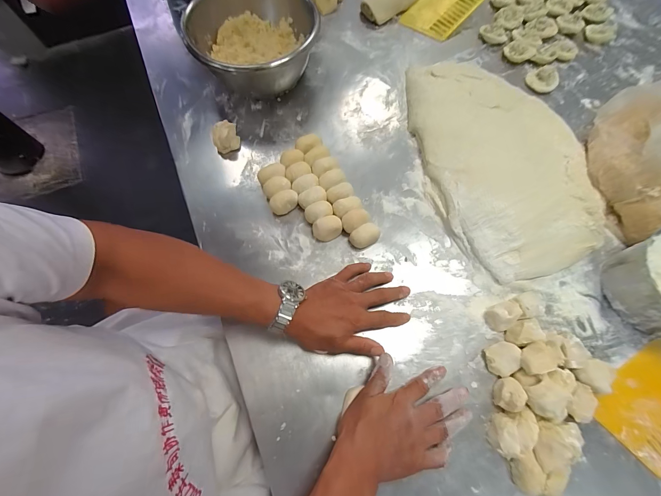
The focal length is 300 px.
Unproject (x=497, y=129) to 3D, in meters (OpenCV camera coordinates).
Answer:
(0.293, -0.207, 0.527)

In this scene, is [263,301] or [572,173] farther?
[572,173]

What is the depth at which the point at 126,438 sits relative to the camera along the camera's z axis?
24.7 centimetres

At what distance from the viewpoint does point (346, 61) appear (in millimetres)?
665

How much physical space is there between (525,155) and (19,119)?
96.49 inches

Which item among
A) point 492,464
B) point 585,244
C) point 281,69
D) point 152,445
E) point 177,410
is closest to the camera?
point 152,445

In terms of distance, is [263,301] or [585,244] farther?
[585,244]

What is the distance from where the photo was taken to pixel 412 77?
0.62m

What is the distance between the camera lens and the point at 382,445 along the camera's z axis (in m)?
0.35

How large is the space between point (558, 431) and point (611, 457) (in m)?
0.09

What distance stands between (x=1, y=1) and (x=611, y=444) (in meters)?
3.04

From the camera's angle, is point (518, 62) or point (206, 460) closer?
point (206, 460)

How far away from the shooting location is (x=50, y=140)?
166.5 centimetres

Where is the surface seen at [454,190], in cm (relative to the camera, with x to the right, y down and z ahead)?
(20.9, -9.6, 50.3)

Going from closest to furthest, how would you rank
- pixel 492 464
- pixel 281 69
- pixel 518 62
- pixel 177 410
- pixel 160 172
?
pixel 177 410 → pixel 492 464 → pixel 281 69 → pixel 518 62 → pixel 160 172

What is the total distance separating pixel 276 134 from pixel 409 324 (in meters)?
0.43

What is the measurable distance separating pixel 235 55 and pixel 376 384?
683 millimetres

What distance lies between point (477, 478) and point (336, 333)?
26.3 centimetres

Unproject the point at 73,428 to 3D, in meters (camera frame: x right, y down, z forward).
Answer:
(-0.180, 0.126, 0.208)

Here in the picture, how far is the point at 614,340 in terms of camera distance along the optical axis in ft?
1.47

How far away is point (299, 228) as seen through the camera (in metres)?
0.52

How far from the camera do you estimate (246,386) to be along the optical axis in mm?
420

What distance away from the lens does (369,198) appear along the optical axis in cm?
53.5
